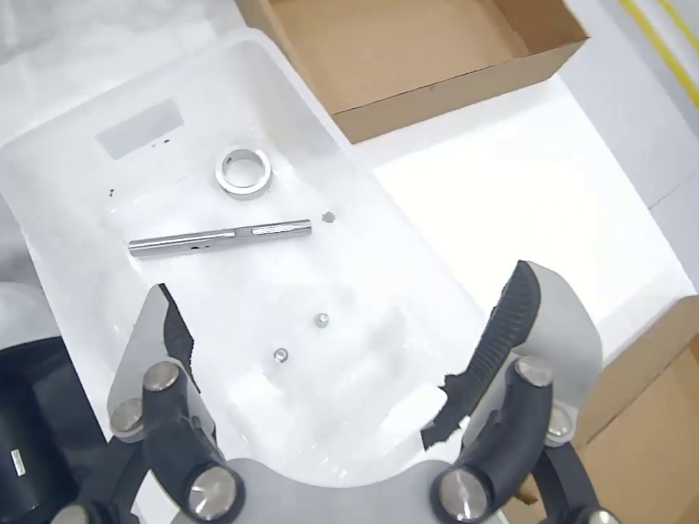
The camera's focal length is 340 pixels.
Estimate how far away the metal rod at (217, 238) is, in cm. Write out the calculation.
Actual size ≈ 15.0 cm
Endpoints: (128, 250), (311, 227)
Size in the image = √((311 − 128)² + (250 − 227)²) = 184 px
Distance from the camera = focal length × actual size ÷ size in the image = 340 × 15.0 ÷ 184 = 27.7 cm
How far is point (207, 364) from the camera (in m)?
0.27
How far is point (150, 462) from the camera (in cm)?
6.5
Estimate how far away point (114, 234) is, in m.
0.28
